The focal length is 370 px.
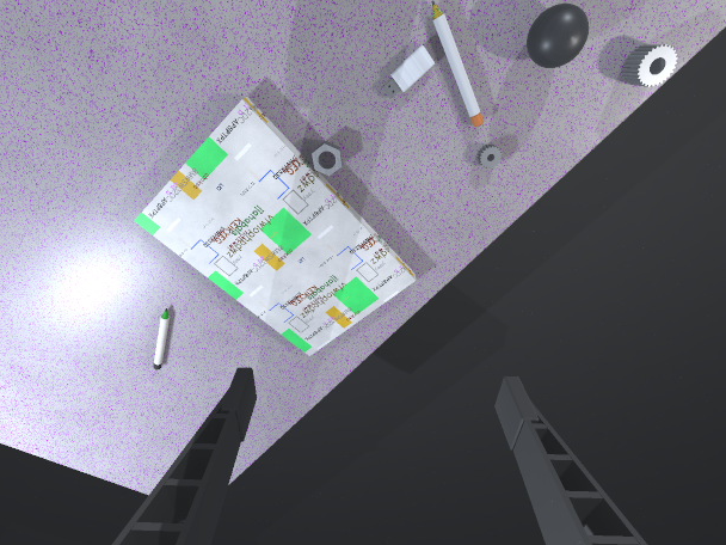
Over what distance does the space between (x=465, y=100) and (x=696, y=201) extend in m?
1.098

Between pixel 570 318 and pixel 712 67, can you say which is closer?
pixel 712 67

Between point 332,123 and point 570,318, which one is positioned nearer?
point 332,123

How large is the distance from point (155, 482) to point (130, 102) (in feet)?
1.946

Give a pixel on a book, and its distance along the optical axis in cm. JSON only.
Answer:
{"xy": [275, 233], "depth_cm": 37.4}

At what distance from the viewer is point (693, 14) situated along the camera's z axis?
0.989ft

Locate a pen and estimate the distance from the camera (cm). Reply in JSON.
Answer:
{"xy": [456, 65], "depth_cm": 30.7}

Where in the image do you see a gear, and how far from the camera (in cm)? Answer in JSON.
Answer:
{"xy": [486, 152], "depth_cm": 34.4}

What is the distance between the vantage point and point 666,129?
36.83 inches

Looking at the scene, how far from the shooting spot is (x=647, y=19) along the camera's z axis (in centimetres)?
30.2

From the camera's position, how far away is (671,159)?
0.975 metres

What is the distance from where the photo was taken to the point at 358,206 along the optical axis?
14.89 inches

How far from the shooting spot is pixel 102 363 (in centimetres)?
48.0

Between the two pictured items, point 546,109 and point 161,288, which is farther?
point 161,288

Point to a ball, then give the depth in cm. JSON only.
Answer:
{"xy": [558, 35], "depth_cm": 27.1}

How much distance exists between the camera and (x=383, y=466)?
5.377 ft

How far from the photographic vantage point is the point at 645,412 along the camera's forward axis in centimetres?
149.2

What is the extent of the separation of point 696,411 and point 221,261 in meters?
1.926

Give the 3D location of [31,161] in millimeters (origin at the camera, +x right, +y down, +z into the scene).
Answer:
(-313, -105, 347)

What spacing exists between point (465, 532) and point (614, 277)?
156.5cm

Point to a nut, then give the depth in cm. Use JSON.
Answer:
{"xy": [322, 166], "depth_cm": 34.7}

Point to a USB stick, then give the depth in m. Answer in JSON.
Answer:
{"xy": [408, 72], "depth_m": 0.310}

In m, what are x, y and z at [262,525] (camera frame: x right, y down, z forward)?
(-0.506, 1.261, 1.870)
